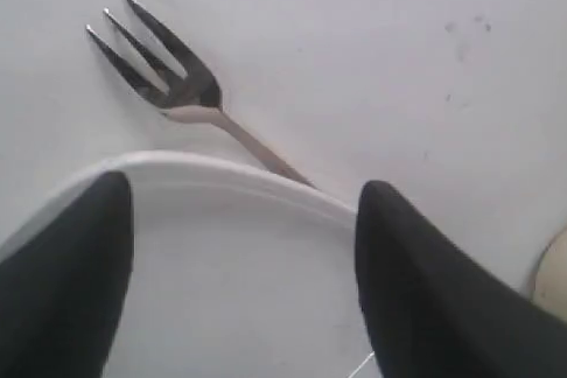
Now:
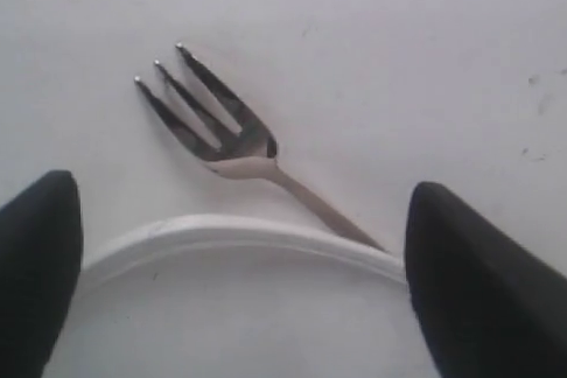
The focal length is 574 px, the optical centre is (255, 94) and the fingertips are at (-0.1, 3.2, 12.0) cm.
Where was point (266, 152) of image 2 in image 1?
[213, 99]
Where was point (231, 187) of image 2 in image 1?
[180, 129]
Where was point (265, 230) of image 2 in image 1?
[213, 170]
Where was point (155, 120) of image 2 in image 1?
[106, 66]
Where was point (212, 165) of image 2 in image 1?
[164, 110]
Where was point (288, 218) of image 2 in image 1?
[234, 158]
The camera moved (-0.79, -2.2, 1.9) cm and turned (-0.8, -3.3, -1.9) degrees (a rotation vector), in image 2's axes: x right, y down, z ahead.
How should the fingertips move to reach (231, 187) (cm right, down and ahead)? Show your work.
Same point in image 1: (180, 129)
Lens distortion: small
Without the rotation = (180, 129) rotated by (0.8, 3.3, 1.9) degrees = (212, 119)
Disparity in y = 119 - 187 = -68 px
Pixels from centre = 119 - 94 = 25 px
Depth = (focal length * move down - pixels from centre * move ahead) / disparity = (574 * (-2.2) - 25 * 1.9) / (-68) = (-1262.8 - 47.5) / (-68) = -1310.3 / (-68) = 19.3 cm
Right of the camera = (x - centre x) * depth / focal length = (231 - 255) * 19.3 / 574 = -0.8 cm
Down from the camera = (y - centre y) * depth / focal length = (187 - 94) * 19.3 / 574 = 3.1 cm
From the fingertips = (right, down, depth) - fingertips = (-0.8, 3.1, 19.3) - (-0.1, 3.2, 12.0) = (-0.7, -0.1, 7.3) cm
Between the fingers? no
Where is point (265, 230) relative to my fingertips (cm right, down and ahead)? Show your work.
Same point in image 1: (213, 170)
Lens distortion: small
Without the rotation = (213, 170) rotated by (0.8, 3.3, 1.9) degrees = (244, 161)
Disparity in y = 161 - 230 = -69 px
Pixels from centre = 161 - 94 = 67 px
Depth = (focal length * move down - pixels from centre * move ahead) / disparity = (574 * (-2.2) - 67 * 1.9) / (-69) = (-1262.8 - 127.3) / (-69) = -1390.1 / (-69) = 20.1 cm
Right of the camera = (x - centre x) * depth / focal length = (265 - 255) * 20.1 / 574 = 0.4 cm
Down from the camera = (y - centre y) * depth / focal length = (230 - 94) * 20.1 / 574 = 4.8 cm
From the fingertips = (right, down, depth) - fingertips = (0.4, 4.8, 20.1) - (-0.1, 3.2, 12.0) = (0.5, 1.6, 8.1) cm
Between the fingers? no
